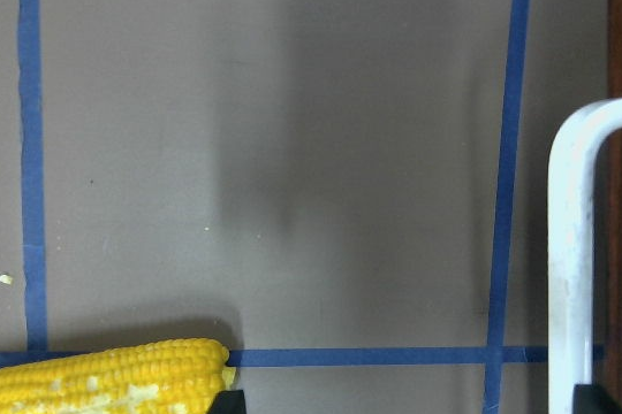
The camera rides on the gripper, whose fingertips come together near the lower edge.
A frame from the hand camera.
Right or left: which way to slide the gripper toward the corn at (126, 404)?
Going by the photo, left.
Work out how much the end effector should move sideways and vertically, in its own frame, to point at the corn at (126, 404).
You'd move 0.117 m left and 0.037 m down.
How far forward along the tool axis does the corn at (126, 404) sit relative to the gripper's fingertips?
Still 0.068 m.
